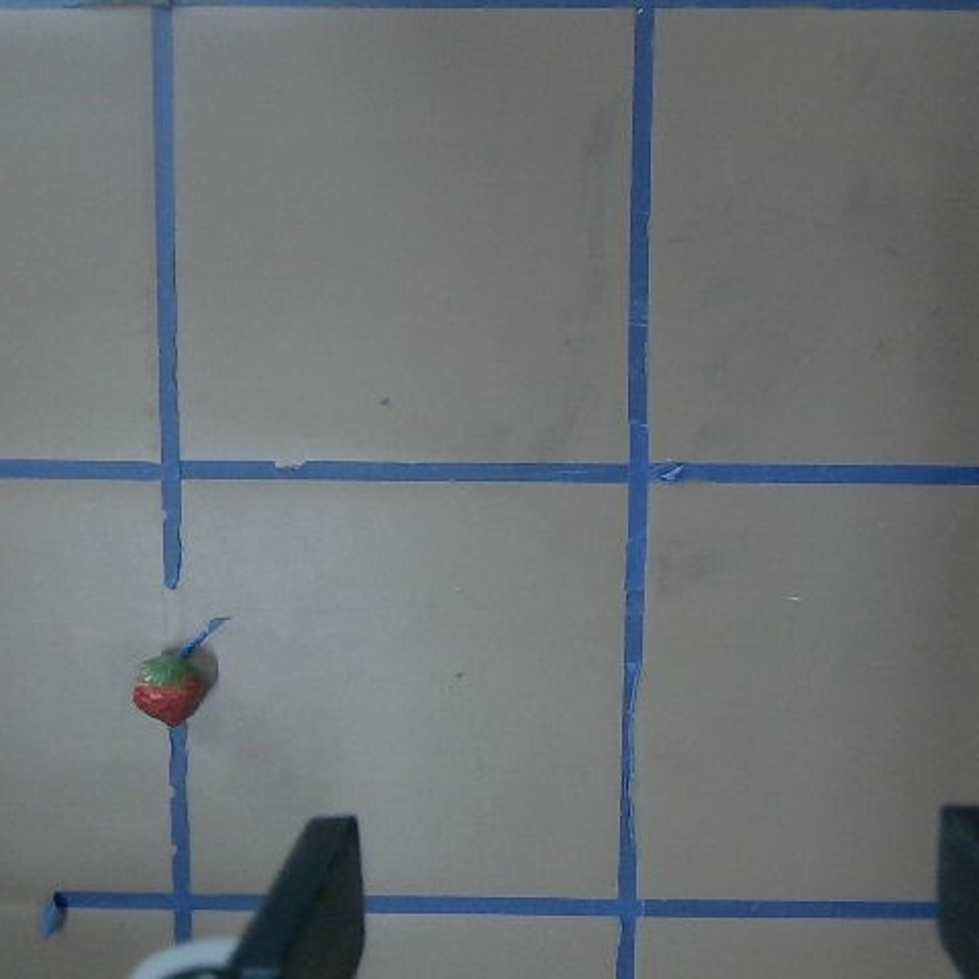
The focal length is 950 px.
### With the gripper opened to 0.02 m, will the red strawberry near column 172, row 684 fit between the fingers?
no

